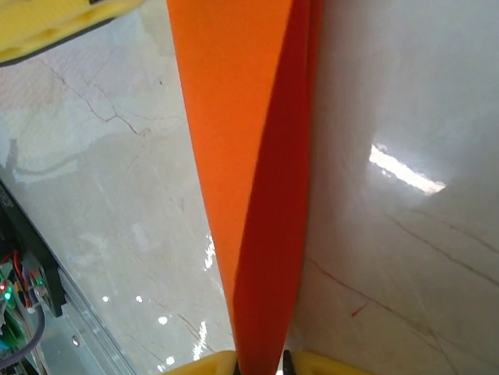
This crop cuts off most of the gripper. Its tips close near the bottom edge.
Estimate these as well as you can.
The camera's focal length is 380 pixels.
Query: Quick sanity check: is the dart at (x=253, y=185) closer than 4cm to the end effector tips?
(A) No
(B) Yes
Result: A
